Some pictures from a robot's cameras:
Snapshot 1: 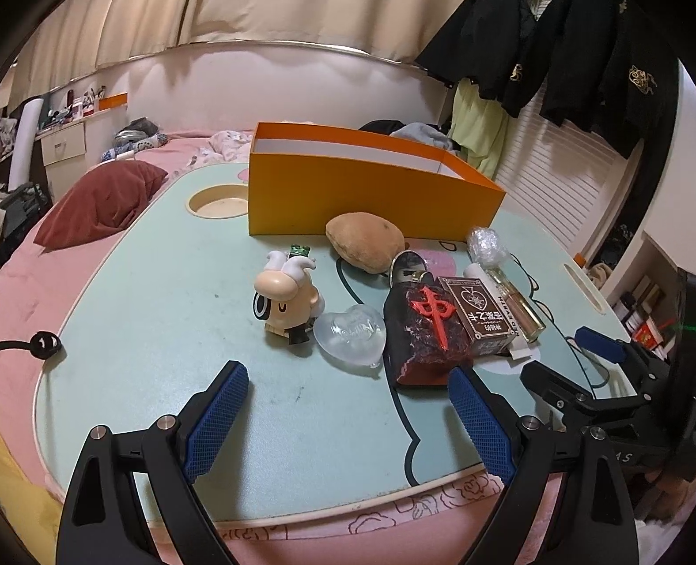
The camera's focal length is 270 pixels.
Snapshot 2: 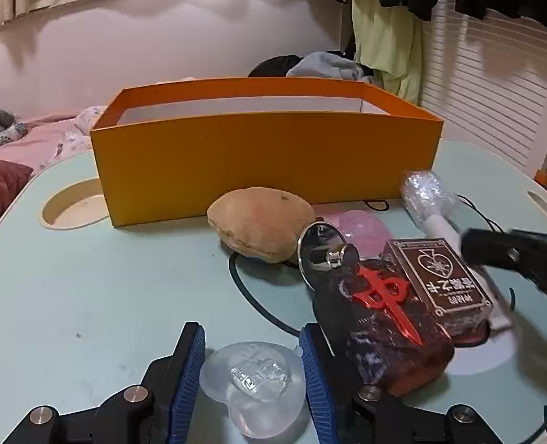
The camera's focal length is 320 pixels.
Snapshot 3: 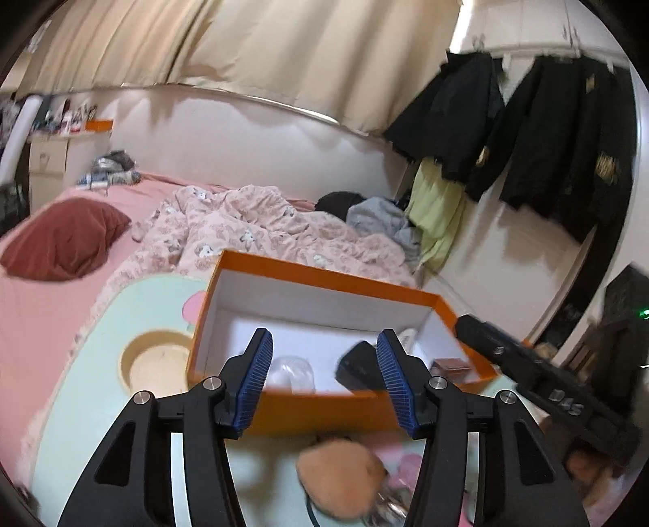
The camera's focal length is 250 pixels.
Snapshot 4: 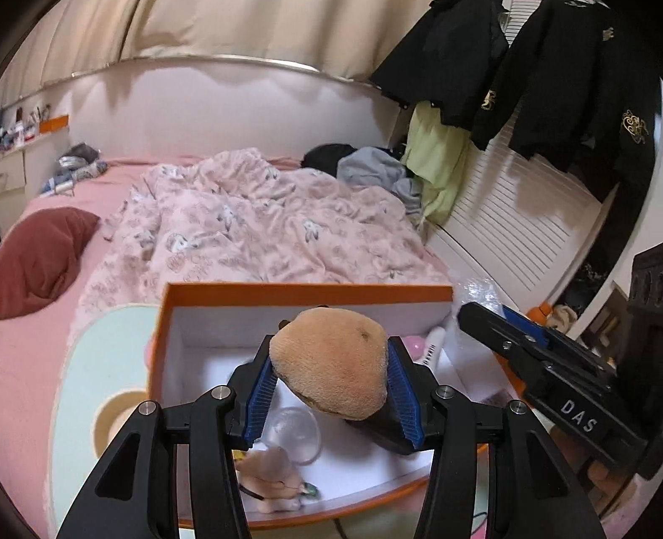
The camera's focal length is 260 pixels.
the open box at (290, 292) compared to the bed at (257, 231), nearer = open box
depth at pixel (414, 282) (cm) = 67.3
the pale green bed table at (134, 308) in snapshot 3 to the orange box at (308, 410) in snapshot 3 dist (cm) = 18.7
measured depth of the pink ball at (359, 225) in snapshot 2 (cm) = 18.5
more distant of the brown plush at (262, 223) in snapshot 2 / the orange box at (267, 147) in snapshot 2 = orange box
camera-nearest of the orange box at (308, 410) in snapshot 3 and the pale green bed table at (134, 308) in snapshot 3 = orange box
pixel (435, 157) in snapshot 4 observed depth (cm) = 92.1
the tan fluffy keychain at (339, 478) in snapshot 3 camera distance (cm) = 10.1
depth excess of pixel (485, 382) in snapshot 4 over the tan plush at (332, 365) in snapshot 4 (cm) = 8.5
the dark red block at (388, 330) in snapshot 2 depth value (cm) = 10.4
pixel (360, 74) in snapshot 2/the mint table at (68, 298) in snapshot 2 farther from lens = pixel (360, 74) in snapshot 2
